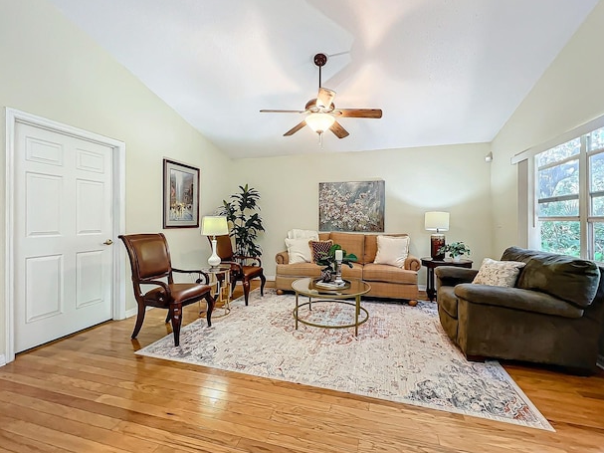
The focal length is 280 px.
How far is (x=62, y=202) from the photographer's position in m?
2.82

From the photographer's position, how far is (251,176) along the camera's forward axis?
18.2 feet

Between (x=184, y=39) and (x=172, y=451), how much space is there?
11.0 ft

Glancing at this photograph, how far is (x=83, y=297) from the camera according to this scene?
307 centimetres

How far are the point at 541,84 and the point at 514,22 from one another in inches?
37.5

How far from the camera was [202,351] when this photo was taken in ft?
8.30

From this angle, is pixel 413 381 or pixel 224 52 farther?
pixel 224 52

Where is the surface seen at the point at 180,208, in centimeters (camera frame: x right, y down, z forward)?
(-183, -28, 432)

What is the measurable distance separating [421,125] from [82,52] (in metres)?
4.16

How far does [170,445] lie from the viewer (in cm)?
150

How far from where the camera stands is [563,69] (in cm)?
260

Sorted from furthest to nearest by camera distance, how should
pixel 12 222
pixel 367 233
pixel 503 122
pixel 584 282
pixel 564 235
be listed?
pixel 367 233 → pixel 503 122 → pixel 564 235 → pixel 12 222 → pixel 584 282

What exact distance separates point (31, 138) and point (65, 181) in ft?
1.46

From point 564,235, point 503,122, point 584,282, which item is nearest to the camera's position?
point 584,282

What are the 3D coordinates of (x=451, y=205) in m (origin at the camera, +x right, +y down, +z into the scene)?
(2.48, -0.35, 4.60)

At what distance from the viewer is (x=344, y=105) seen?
360 centimetres

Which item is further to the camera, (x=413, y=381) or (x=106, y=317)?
(x=106, y=317)

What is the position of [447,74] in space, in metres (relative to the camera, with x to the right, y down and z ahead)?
(1.59, -1.66, 3.01)

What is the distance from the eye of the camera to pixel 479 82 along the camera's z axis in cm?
311

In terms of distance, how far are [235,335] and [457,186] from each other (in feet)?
13.2

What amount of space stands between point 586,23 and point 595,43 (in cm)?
23

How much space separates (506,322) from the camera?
86.3 inches

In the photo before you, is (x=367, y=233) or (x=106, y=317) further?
(x=367, y=233)
